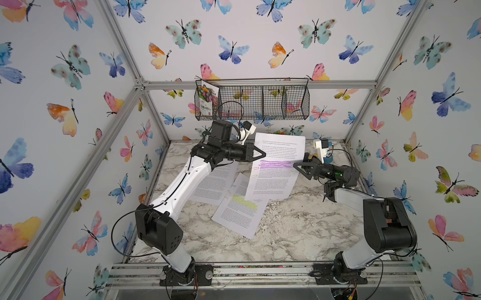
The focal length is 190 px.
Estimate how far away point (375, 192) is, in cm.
101.0
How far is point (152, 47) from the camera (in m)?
0.839
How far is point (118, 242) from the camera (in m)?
0.817
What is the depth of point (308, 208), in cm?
94.3
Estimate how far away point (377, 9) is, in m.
0.738
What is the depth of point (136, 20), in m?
0.759
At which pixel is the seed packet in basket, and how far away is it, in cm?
(207, 93), 89.6 cm
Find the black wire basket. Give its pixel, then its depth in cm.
(271, 98), 98.6 cm
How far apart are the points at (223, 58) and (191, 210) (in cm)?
74.5
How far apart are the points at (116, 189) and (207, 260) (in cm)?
49.8
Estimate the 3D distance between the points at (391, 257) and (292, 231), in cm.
42.8
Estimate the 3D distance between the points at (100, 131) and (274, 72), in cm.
79.1
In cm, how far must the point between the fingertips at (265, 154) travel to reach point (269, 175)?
8.9
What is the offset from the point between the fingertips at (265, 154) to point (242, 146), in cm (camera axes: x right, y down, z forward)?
-8.4, -3.0, -5.3
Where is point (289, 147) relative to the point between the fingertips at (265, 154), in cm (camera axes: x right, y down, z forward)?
9.8, -3.0, 2.0
